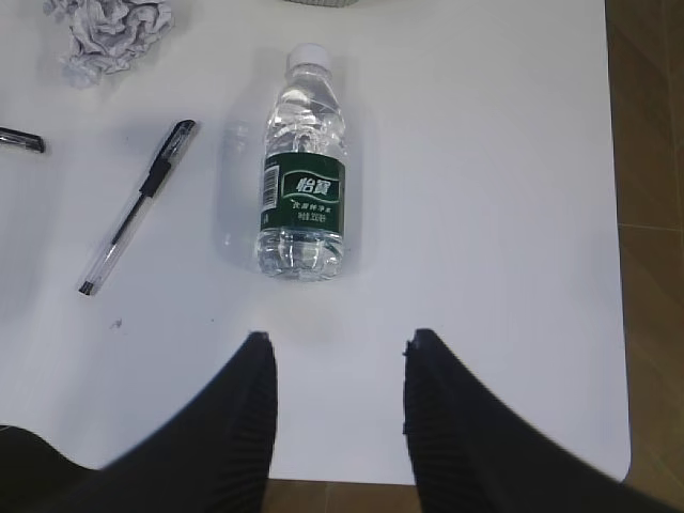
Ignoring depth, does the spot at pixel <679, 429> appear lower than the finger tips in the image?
yes
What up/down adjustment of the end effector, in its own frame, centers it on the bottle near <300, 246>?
7.9 cm down
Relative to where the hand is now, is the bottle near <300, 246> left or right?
left
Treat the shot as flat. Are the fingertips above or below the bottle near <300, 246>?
below
